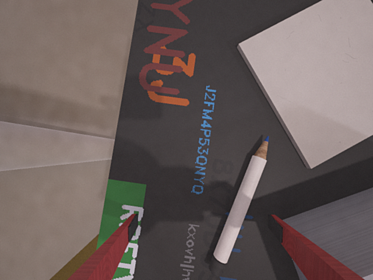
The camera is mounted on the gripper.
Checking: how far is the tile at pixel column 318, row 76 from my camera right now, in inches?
Its depth is about 4.7 in.
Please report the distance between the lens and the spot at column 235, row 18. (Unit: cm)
That's 12.8 cm.
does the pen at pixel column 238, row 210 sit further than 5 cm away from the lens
Yes.
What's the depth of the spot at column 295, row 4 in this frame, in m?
Around 0.129 m.
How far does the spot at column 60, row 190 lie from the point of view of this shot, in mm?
Its depth is about 516 mm.
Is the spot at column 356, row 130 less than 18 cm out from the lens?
Yes.
